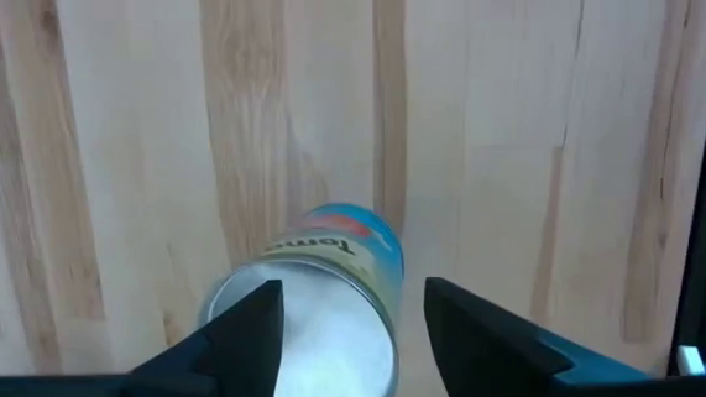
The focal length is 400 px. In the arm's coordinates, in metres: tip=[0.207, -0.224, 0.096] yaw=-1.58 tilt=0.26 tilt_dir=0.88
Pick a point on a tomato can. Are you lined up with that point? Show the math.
Tomato can: at (318, 327)
Going straight down, the gripper lands at: (356, 284)
Error right in the image ~ -0.011 m
Error up in the image ~ -0.013 m
Image right, in the arm's axes = (cos(yaw), sin(yaw)) = (cos(-1.58), sin(-1.58)) = (-0.009, -1.000)
Image up, in the arm's axes = (-sin(yaw), cos(yaw)) = (1.000, -0.009)
Move = error right * image right + error up * image up = -0.011 * (-0.009, -1.000) + (-0.013) * (1.000, -0.009) = (-0.013, 0.011) m
Target = tip + move = (0.207, -0.224) + (-0.013, 0.011) = (0.194, -0.213) m
Distance to move = sqrt((-0.013)**2 + 0.011**2) = 0.017 m
Lined up (within 0.02 m)? 0.017 < 0.02, so yes
